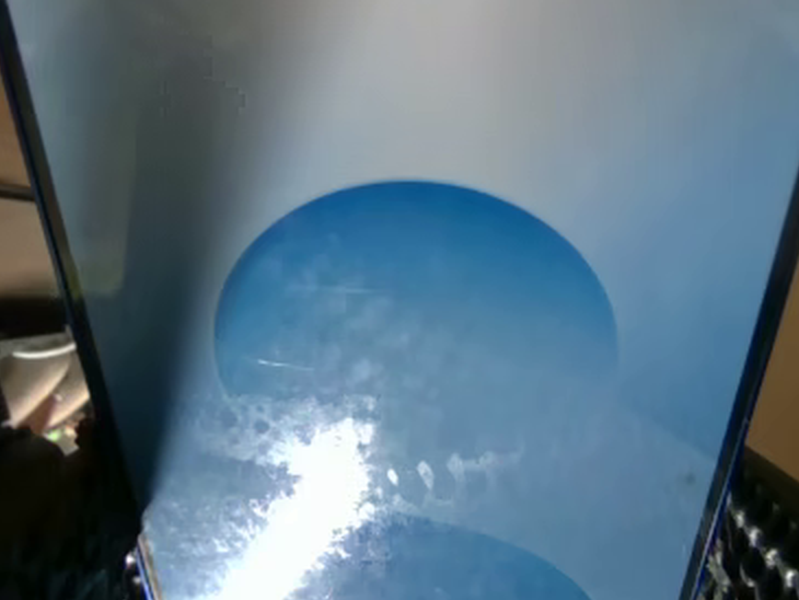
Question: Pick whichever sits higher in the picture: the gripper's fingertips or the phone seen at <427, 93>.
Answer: the phone seen at <427, 93>

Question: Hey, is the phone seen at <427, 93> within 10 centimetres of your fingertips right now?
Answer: yes

